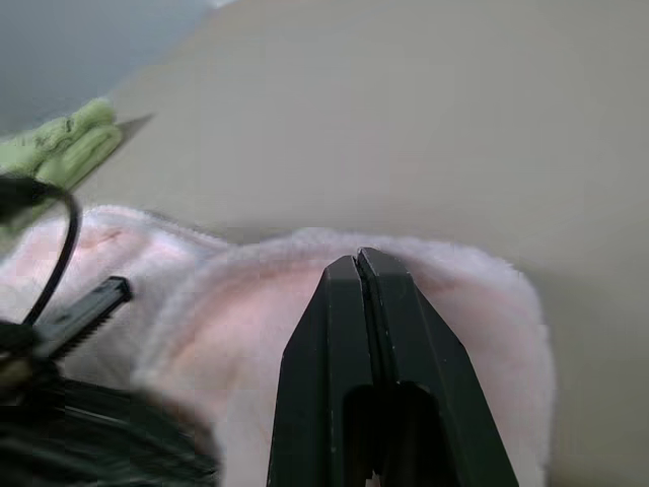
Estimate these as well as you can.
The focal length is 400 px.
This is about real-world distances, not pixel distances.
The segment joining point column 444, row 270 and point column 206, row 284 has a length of 6.4 cm.
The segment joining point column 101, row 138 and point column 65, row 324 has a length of 36.3 cm.
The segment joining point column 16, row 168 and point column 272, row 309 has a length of 41.6 cm.
